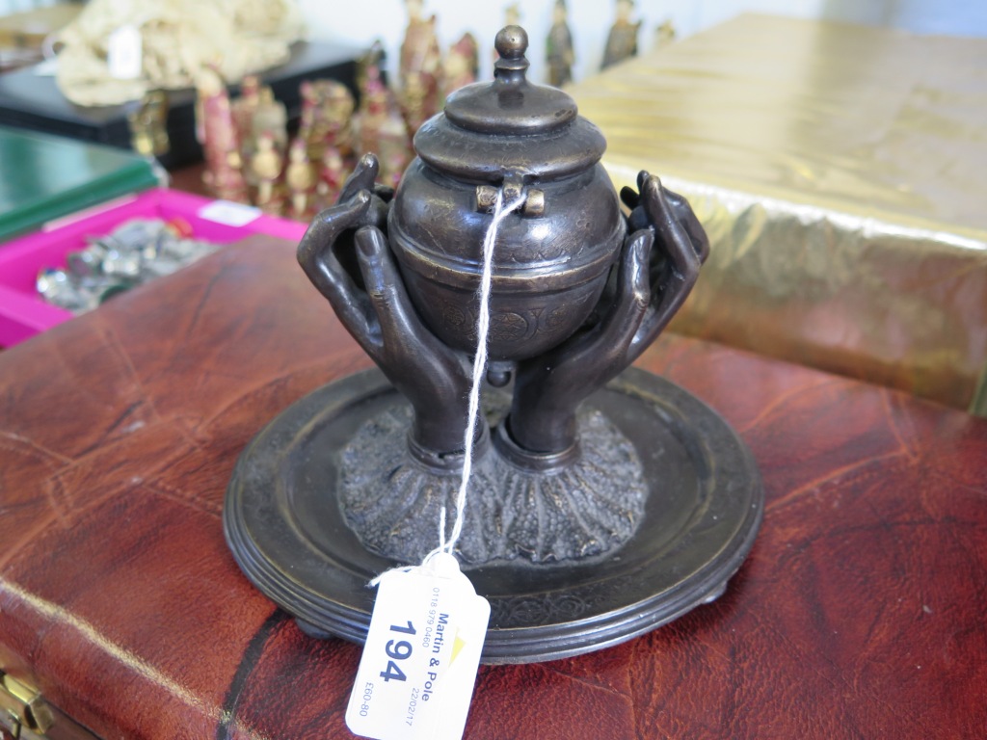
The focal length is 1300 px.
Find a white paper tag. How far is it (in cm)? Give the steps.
Pixel: (229, 213)
Opposite edges: (199, 211), (259, 215)
Size in the image = sqrt((259 - 199)^2 + (215 - 211)^2) = 60 px
Physical size ≈ 3.4 cm
Distance = focal length * physical size / size in the image = 1300 * 3.4 / 60 = 73.7 cm
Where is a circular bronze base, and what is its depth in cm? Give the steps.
Pixel: (520, 593)
Opposite edges: (223, 522), (756, 526)
Size in the image = sqrt((756 - 223)^2 + (526 - 522)^2) = 533 px
Physical size ≈ 14.9 cm
Distance = focal length * physical size / size in the image = 1300 * 14.9 / 533 = 36.3 cm
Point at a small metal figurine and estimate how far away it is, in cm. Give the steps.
Pixel: (553, 391)
Opposite edges: (494, 657), (509, 26)
Size in the image = sqrt((509 - 494)^2 + (657 - 26)^2) = 631 px
Physical size ≈ 17.2 cm
Distance = focal length * physical size / size in the image = 1300 * 17.2 / 631 = 35.4 cm
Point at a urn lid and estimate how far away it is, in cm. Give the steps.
Pixel: (509, 126)
Opposite edges: (418, 130), (594, 126)
Size in the image = sqrt((594 - 418)^2 + (130 - 126)^2) = 176 px
Physical size ≈ 4.3 cm
Distance = focal length * physical size / size in the image = 1300 * 4.3 / 176 = 31.8 cm
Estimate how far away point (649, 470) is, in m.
0.397
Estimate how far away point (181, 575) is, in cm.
36.7
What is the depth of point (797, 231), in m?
0.505
